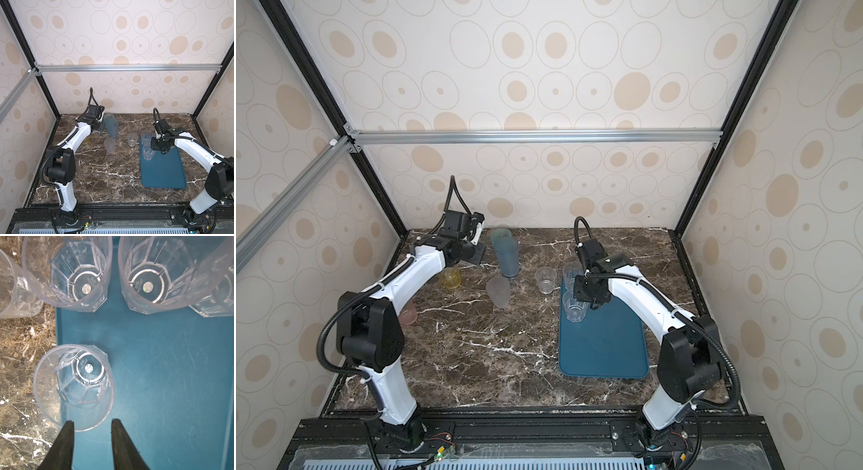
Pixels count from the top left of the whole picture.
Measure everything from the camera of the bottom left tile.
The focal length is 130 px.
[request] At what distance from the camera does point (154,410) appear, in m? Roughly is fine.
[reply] 0.23m
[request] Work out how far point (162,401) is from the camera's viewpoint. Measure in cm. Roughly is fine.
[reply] 22cm
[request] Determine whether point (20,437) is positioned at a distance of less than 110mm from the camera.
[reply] No
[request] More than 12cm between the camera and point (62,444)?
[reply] No
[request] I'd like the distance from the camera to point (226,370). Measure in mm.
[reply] 222mm
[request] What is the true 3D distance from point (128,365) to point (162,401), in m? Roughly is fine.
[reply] 0.07m
